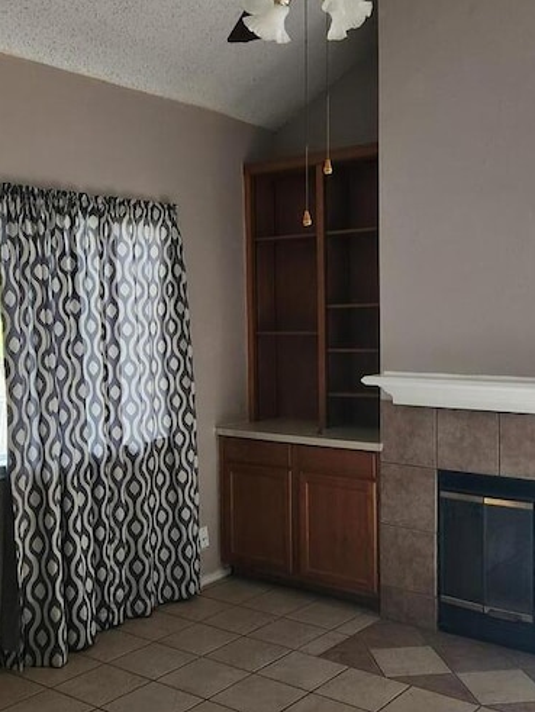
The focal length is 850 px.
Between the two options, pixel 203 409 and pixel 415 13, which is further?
pixel 203 409

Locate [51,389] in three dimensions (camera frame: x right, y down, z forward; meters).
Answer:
(-0.98, 0.15, 3.87)

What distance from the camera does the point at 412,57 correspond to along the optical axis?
4035 millimetres

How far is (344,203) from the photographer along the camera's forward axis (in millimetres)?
4996

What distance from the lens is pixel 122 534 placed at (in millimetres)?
4251

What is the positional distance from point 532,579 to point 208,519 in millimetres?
1863

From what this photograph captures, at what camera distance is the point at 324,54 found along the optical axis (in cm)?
469

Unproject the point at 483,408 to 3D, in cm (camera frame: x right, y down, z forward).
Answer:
(98, 23, 383)

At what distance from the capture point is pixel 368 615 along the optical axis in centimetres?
432

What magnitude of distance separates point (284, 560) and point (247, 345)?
4.16 feet

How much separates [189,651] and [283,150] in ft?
9.87

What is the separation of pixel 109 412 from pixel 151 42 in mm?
1814

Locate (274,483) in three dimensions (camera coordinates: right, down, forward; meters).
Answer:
(0.04, 0.70, 4.67)

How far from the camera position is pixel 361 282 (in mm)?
5030

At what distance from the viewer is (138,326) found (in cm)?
432

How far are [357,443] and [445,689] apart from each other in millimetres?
1261

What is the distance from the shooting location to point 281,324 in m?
5.29

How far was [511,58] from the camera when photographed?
3.75 metres

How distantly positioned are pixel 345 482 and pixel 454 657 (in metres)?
1.01

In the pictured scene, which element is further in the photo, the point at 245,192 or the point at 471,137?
the point at 245,192

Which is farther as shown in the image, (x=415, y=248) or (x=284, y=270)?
(x=284, y=270)
